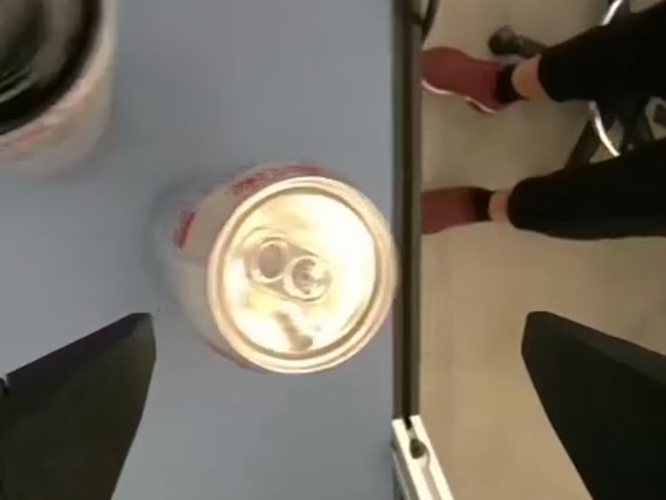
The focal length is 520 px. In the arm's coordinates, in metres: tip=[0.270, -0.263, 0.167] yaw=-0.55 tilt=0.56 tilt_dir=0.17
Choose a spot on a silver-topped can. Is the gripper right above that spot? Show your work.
Silver-topped can: at (295, 273)
Where the gripper would land: (271, 316)
Offset right in the image: about 0.007 m
Offset up in the image: about 0.011 m
Image right, in the arm's axes = (cos(yaw), sin(yaw)) = (cos(-0.55), sin(-0.55)) = (0.853, -0.523)
Image up, in the arm's axes = (-sin(yaw), cos(yaw)) = (0.523, 0.853)
Move = offset right * image right + offset up * image up = 0.007 * (0.853, -0.523) + 0.011 * (0.523, 0.853) = (0.012, 0.006) m
New position = tip + move = (0.270, -0.263) + (0.012, 0.006) = (0.282, -0.257) m
Length of the move = sqrt(0.012^2 + 0.006^2) = 0.013 m
Lined up (within 0.02 m)? 0.013 < 0.02, so yes
